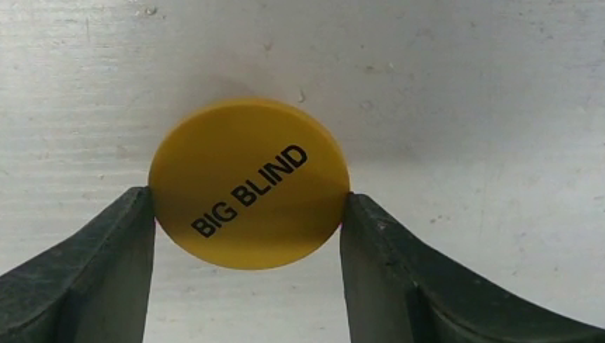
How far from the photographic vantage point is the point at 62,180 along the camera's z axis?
16.8 centimetres

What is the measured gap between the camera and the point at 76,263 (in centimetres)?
9.5

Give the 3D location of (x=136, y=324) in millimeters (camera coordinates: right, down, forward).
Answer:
(-33, 30, 122)

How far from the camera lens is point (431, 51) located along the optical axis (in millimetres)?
153

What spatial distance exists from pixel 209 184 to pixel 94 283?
5.7 cm

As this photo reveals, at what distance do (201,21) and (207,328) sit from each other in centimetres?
10.8

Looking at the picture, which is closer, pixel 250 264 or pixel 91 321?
pixel 91 321

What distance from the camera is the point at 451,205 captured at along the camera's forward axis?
182 mm

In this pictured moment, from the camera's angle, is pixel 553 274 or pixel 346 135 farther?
pixel 553 274

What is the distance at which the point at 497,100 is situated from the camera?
0.162 meters

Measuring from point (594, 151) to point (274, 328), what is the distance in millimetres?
112

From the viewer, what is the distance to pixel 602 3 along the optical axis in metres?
0.148

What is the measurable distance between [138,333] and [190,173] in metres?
0.038

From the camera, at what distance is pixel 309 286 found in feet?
0.647

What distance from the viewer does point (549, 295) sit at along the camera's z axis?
0.674ft

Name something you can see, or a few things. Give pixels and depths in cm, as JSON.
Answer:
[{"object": "yellow disc", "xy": [249, 172], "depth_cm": 14.2}]

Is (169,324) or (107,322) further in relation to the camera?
(169,324)

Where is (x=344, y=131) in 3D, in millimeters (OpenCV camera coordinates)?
(11, -11, 165)
